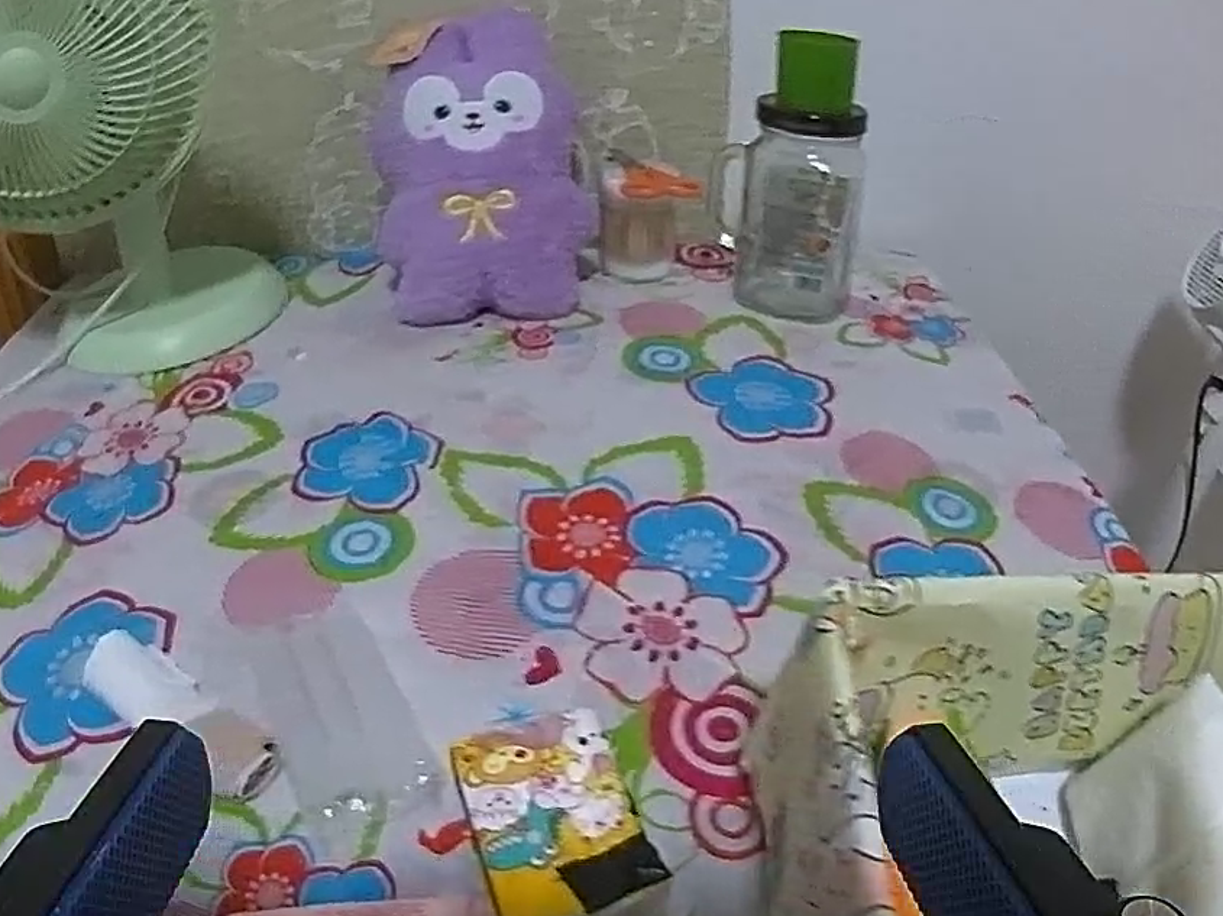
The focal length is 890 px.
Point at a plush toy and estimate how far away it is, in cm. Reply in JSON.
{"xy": [488, 217], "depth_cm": 53.9}
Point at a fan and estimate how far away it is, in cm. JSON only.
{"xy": [45, 22], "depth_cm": 36.5}
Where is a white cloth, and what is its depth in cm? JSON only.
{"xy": [1164, 812], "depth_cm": 20.2}
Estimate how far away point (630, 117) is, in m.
0.629
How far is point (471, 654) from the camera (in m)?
0.345
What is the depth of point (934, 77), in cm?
59.9
